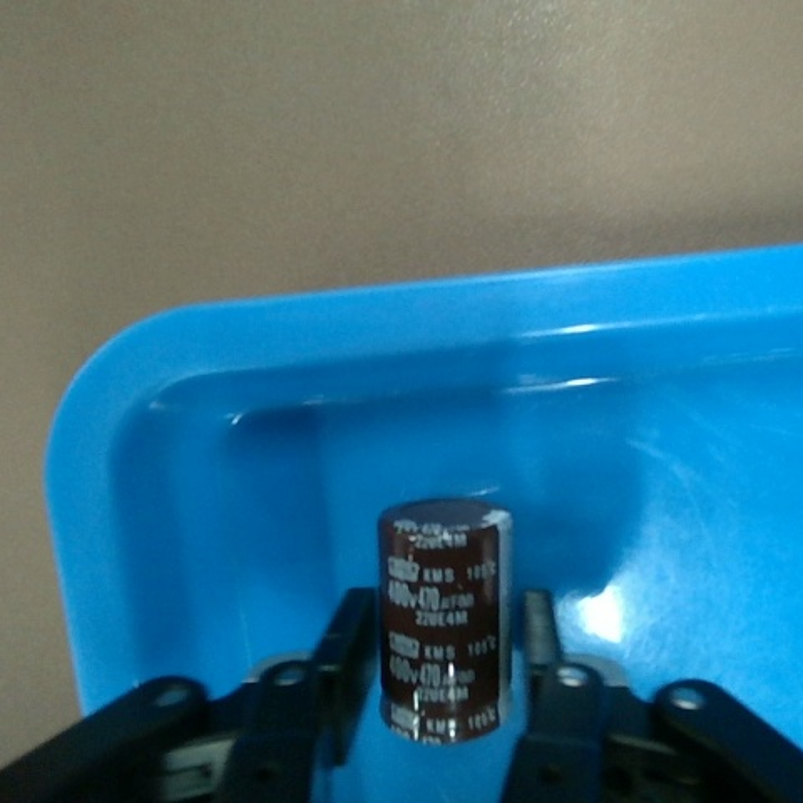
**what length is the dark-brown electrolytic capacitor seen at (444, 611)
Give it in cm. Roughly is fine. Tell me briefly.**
My estimate is 5 centimetres.

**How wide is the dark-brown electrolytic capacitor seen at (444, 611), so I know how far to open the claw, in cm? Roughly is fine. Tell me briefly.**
About 3 centimetres.

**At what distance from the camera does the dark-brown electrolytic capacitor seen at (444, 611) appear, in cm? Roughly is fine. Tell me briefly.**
Its depth is about 13 centimetres.

